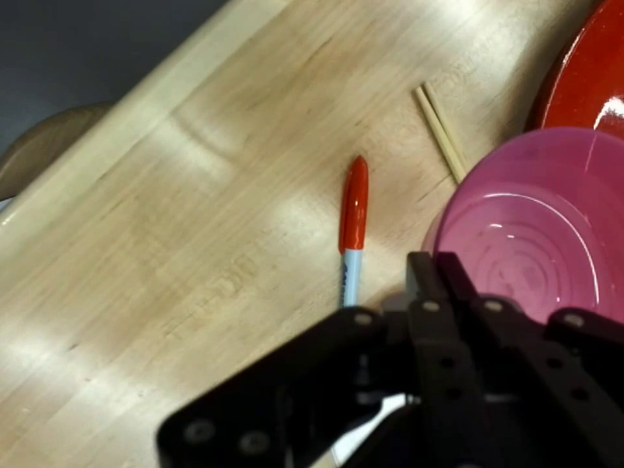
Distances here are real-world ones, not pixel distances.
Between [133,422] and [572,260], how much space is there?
0.874ft

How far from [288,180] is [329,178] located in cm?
2.4

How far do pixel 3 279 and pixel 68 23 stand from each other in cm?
106.9

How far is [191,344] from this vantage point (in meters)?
0.293

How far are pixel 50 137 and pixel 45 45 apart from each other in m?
0.686

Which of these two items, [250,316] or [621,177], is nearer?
[621,177]

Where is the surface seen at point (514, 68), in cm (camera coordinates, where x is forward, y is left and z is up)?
(27.0, -11.8, 9.7)

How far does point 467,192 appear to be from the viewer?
19.2 cm

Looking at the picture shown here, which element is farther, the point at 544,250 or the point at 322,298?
the point at 322,298

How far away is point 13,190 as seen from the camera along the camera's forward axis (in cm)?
61.6

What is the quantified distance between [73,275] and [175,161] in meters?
0.085

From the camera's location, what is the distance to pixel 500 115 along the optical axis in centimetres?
27.7

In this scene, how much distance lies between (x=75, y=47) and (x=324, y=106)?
3.601ft

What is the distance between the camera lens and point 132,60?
1.164 meters

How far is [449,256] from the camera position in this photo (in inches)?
6.28

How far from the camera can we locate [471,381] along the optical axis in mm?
89

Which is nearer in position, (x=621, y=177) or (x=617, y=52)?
(x=621, y=177)

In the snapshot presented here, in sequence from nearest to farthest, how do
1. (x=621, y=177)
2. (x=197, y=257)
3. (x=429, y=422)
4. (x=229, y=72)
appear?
(x=429, y=422)
(x=621, y=177)
(x=229, y=72)
(x=197, y=257)

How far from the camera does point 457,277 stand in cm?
14.3

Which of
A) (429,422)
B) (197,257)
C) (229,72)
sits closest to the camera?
(429,422)

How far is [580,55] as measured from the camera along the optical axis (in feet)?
0.830

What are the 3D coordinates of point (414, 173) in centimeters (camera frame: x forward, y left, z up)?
(28.2, -6.1, 3.6)

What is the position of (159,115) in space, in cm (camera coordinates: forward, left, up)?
(25.7, 7.9, 6.2)
